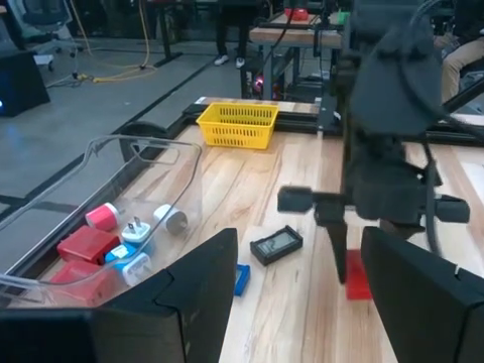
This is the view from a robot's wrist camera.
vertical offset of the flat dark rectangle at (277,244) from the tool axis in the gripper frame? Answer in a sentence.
The gripper should go 167 millimeters down.
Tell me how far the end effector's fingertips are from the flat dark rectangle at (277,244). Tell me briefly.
Looks like 331 millimeters.
